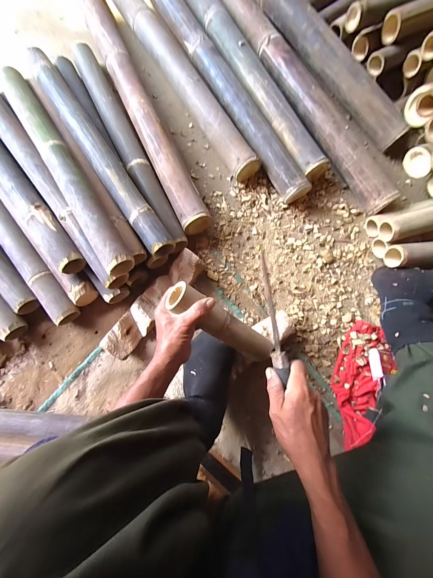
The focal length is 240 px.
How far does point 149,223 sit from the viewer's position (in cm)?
51.5

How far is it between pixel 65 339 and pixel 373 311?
784 mm

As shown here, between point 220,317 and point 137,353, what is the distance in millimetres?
278

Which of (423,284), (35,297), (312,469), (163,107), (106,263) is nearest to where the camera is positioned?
(312,469)

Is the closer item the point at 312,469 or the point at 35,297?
the point at 312,469

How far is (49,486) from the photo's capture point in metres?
0.12

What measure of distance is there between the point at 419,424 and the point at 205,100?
33.12 inches

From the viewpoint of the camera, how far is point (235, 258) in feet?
2.07

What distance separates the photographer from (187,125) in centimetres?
69.6

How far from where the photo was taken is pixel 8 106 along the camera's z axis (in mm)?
591

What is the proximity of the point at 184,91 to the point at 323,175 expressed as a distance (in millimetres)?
449

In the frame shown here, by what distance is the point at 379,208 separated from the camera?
59.2cm

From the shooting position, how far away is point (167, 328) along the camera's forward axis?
39.9 centimetres

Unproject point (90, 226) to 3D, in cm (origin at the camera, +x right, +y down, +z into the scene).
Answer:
(-25.5, -12.5, 47.7)

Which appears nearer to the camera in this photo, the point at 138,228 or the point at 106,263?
the point at 106,263

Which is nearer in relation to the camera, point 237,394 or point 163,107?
point 237,394

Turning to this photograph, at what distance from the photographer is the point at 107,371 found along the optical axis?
1.914 feet

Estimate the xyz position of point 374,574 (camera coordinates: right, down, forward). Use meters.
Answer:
(0.181, 0.326, 0.270)

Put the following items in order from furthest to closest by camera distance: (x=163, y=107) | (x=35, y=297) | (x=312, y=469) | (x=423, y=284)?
(x=163, y=107) → (x=35, y=297) → (x=423, y=284) → (x=312, y=469)

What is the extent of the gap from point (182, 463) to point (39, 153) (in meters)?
0.69

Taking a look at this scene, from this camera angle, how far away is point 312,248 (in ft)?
2.07

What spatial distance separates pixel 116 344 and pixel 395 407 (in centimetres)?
57.4

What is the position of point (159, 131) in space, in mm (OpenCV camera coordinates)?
(-147, -401, 603)
